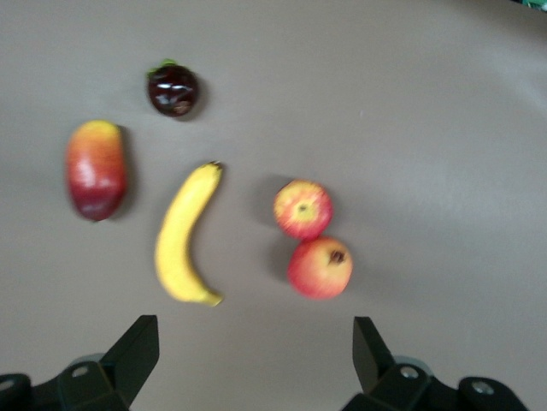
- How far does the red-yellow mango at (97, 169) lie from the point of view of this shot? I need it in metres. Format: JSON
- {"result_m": 0.378}
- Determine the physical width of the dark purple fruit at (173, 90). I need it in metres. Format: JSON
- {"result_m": 0.059}
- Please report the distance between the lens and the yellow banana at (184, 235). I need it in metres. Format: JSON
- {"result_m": 0.413}
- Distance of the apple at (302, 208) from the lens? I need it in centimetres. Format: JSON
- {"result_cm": 38.2}
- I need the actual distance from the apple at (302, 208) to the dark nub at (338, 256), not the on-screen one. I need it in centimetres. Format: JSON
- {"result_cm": 6.9}
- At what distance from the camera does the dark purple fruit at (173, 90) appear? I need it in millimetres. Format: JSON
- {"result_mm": 372}
